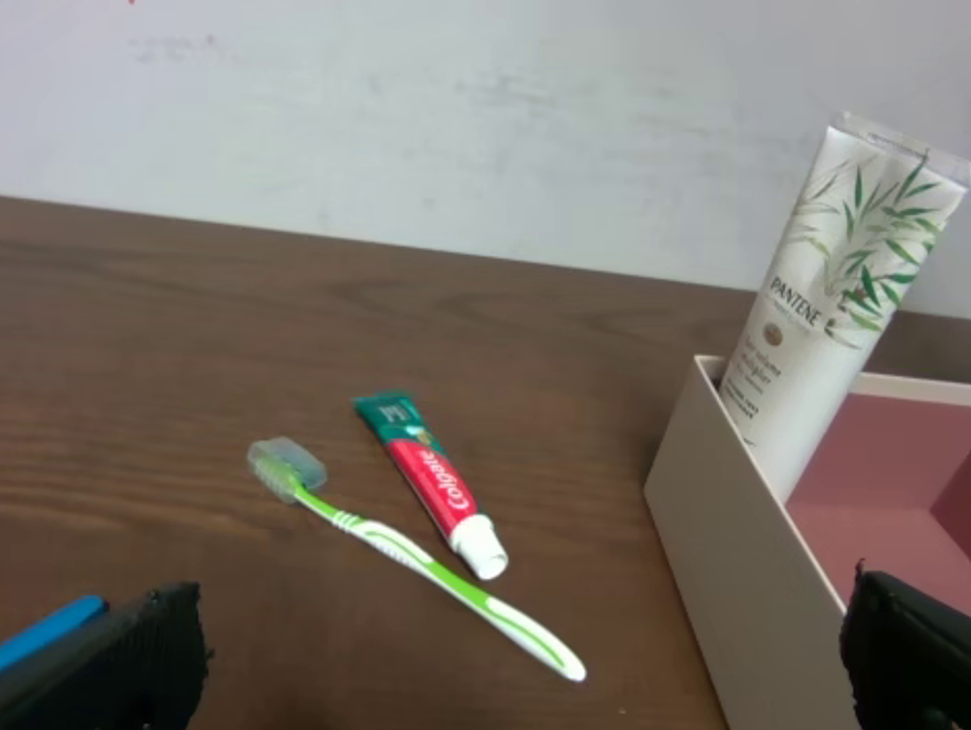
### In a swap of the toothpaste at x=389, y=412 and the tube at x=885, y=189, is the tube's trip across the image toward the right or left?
Left.

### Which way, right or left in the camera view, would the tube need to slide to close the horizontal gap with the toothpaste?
Left.

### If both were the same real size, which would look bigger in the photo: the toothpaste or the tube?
The tube.

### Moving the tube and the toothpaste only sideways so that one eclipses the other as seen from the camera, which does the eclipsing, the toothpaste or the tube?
The tube.

